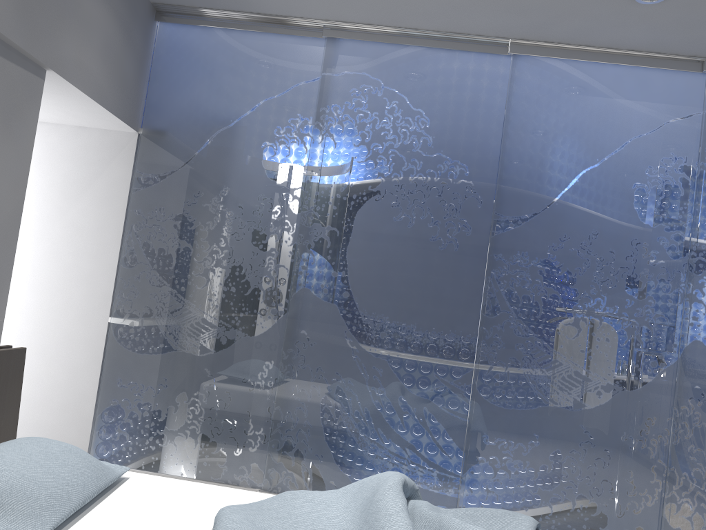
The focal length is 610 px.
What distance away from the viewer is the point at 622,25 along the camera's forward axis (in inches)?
123

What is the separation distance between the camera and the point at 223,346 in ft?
11.4

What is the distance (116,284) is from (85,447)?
95 cm

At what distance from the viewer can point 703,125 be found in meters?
3.32

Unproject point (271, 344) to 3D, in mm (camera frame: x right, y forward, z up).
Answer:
(-459, 3468, -452)

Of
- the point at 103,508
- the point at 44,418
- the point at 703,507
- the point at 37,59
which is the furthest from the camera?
the point at 44,418

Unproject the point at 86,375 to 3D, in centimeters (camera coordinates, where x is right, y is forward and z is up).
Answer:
(-155, 355, -64)

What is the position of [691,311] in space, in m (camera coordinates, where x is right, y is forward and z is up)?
(1.80, 3.25, -0.25)

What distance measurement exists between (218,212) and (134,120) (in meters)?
0.73

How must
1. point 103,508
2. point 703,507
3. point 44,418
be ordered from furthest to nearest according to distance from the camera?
point 44,418, point 703,507, point 103,508

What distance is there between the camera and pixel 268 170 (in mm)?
3541

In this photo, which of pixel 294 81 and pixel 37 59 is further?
pixel 294 81

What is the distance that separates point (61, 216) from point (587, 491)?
11.0 feet

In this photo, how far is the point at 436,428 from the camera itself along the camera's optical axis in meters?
3.35

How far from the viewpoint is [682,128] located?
335cm

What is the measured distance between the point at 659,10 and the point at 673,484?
7.82ft

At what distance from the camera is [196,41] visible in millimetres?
3627

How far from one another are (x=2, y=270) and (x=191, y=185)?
1238mm

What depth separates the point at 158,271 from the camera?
354 centimetres

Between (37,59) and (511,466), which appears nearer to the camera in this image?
(37,59)

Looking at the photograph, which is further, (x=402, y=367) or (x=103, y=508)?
(x=402, y=367)

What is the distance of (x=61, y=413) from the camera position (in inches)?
140

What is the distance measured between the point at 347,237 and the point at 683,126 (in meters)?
1.94
